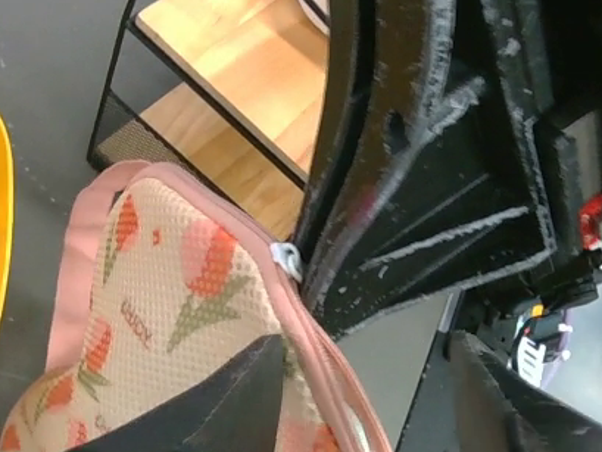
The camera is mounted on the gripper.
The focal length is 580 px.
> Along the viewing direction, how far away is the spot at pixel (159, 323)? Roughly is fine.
~19 cm
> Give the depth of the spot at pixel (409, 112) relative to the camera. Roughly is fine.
~11 cm
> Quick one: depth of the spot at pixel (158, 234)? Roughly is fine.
~19 cm
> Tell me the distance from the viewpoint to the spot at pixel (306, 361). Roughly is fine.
~15 cm
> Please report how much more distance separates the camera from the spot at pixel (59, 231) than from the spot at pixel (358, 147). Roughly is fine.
~29 cm
